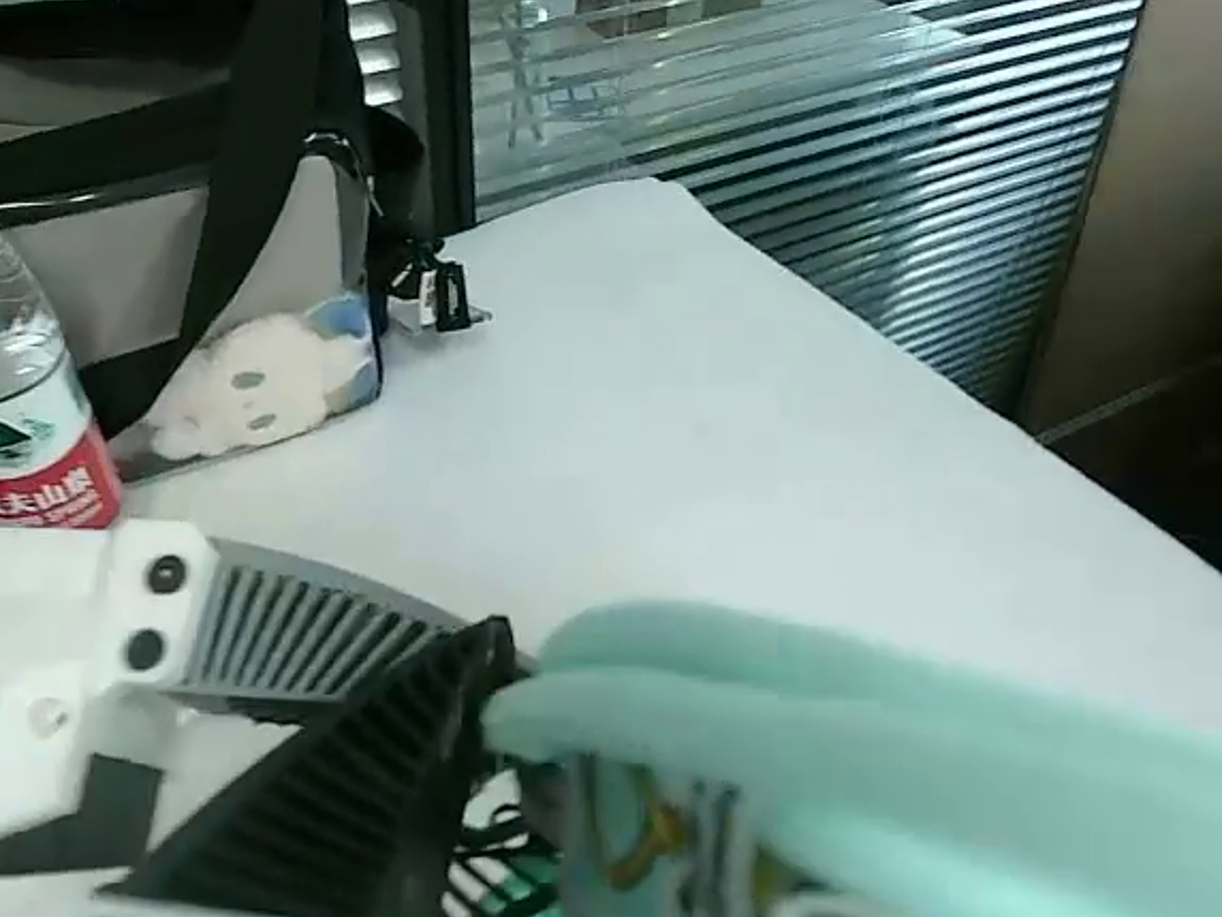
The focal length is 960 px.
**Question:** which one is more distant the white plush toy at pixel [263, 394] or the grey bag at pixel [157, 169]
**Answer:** The white plush toy

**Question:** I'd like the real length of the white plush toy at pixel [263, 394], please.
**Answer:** 125 mm

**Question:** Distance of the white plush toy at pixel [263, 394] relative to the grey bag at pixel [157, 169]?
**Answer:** 130 mm

